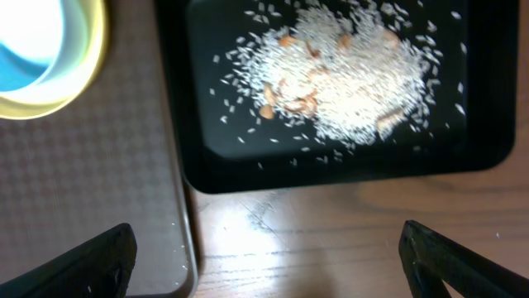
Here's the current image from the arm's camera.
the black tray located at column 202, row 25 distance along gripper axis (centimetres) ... 20.2
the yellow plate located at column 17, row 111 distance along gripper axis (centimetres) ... 18.0
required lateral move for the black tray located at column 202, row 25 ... left
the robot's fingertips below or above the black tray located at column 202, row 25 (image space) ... below
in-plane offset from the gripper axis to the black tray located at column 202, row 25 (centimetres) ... left 5.7; up 7.2
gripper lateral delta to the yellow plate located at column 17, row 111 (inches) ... left 9.6
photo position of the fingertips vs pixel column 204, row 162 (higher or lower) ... lower
